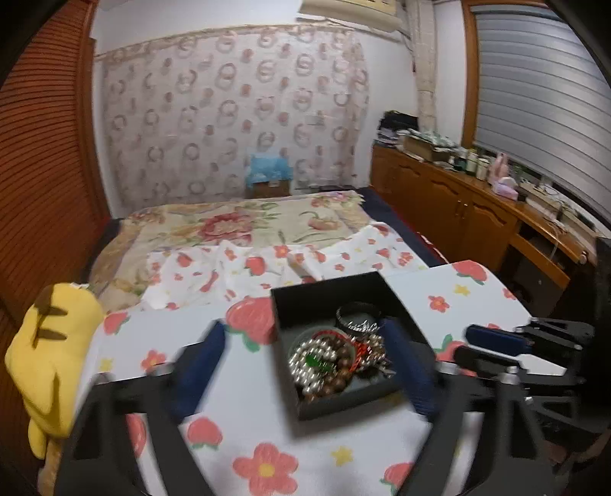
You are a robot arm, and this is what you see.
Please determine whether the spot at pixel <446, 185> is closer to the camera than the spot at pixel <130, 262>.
no
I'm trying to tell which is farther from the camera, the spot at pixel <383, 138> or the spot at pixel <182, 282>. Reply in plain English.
The spot at pixel <383, 138> is further.
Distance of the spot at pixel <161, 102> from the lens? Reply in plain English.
Maybe 1.28 m.
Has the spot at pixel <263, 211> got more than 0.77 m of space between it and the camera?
yes
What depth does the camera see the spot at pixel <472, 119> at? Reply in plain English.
I'd say 1.26 m.
